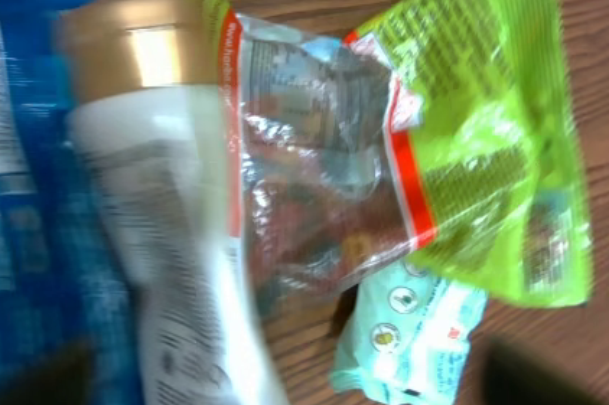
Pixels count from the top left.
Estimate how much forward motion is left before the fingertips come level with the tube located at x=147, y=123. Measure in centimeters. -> 6.1 centimeters.
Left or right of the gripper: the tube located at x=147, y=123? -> Left.
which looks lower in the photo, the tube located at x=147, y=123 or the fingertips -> The fingertips.
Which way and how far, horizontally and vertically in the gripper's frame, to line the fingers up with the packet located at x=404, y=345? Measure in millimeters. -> Right 53 millimeters, down 77 millimeters.
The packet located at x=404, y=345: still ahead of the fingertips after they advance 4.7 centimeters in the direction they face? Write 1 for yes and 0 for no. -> 1
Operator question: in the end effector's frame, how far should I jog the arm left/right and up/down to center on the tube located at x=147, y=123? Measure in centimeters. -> Left 4.0 centimeters, up 3.0 centimeters.
